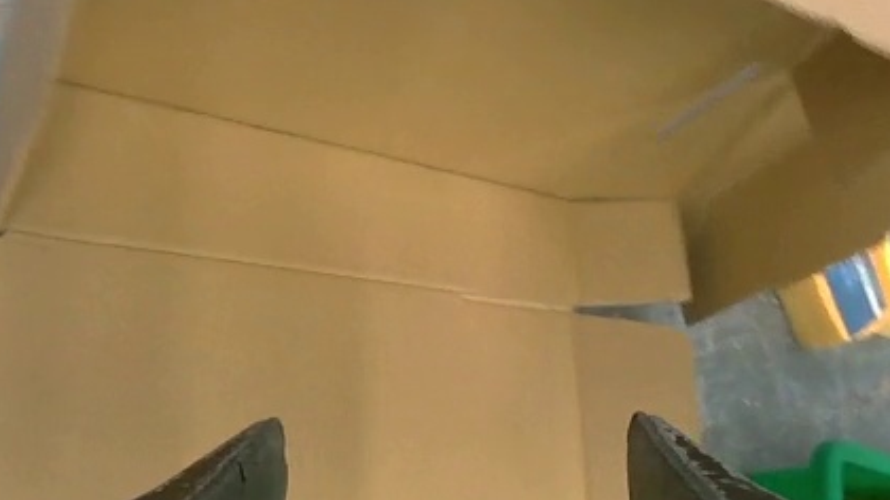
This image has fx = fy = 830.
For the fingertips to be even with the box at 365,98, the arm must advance 19.1 centimetres.
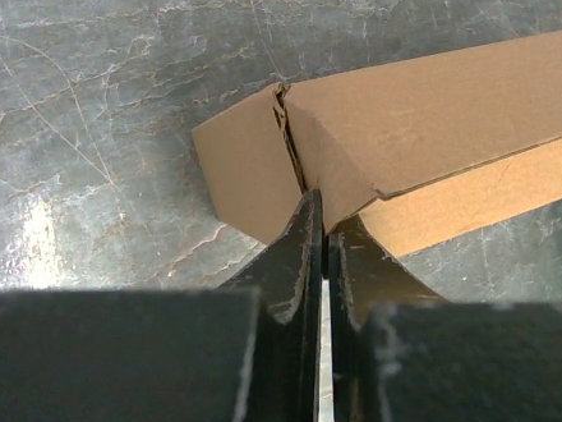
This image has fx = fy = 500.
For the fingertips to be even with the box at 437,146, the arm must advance 0.9 centimetres.
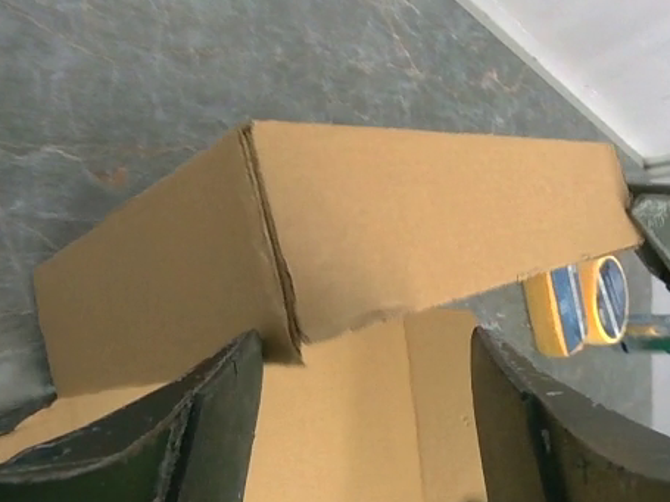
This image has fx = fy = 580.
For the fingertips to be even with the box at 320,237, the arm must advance 2.4 centimetres.
